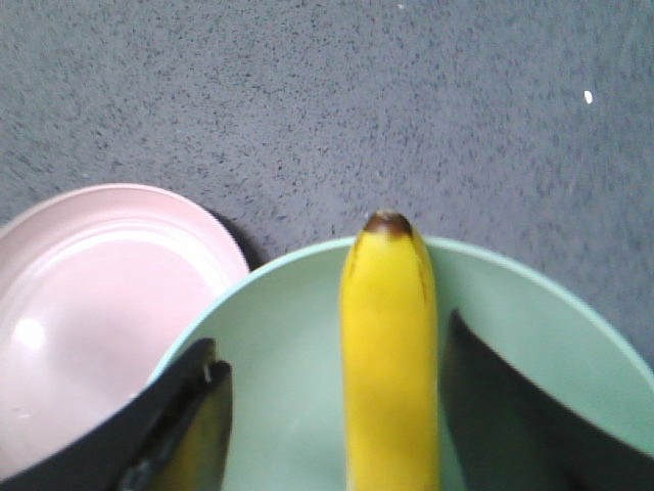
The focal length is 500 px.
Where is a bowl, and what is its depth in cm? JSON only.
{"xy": [273, 326], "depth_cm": 22.0}
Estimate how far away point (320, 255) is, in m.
0.201
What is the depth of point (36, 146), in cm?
37.3
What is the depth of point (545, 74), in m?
0.341
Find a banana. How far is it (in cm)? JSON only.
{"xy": [389, 338], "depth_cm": 18.1}
